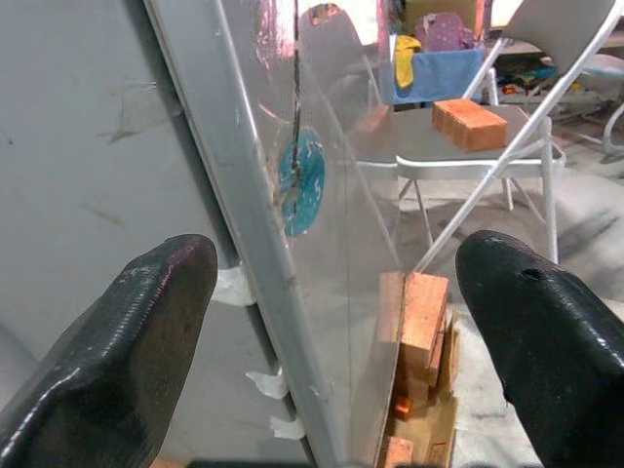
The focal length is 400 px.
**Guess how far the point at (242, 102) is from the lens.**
20.2 cm

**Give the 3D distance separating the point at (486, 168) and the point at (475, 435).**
57.7 cm

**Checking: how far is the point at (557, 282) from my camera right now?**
6.8 cm

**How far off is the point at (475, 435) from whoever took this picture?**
82.6 cm

